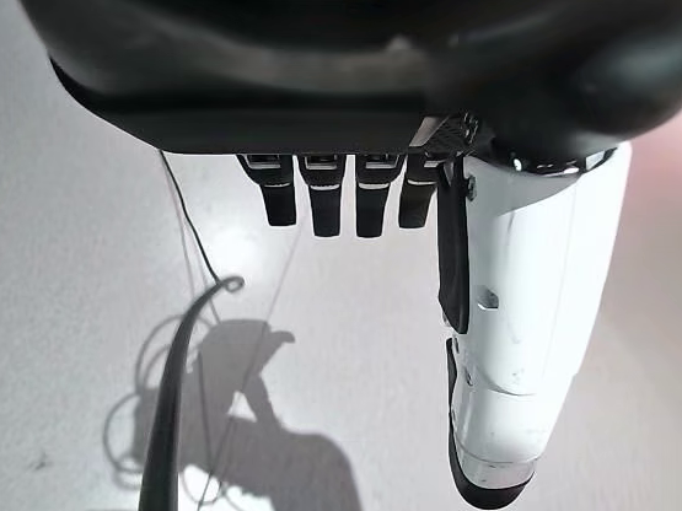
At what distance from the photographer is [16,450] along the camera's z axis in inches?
17.99

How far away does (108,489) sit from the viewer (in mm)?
461

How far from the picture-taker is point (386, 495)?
52.6cm

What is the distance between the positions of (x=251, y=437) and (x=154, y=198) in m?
0.380

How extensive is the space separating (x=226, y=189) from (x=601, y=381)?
2.324 ft

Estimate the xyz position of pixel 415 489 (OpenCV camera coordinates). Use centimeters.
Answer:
(10.2, 32.1, 53.7)

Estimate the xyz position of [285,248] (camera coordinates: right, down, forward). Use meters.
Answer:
(-0.089, -0.010, 0.636)

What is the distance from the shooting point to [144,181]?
2.041ft

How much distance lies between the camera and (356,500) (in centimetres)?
51.5

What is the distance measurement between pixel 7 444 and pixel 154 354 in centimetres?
17.6

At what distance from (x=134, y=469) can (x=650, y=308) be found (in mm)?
904

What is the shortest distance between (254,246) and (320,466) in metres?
0.329

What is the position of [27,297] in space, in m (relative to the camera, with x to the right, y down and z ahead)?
(-0.408, 0.055, 0.522)

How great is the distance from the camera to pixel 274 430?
52.7 cm

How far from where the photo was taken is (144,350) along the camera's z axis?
52.9cm

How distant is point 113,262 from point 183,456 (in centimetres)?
27.9

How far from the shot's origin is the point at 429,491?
54.0 cm

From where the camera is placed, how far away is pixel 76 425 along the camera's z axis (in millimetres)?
479
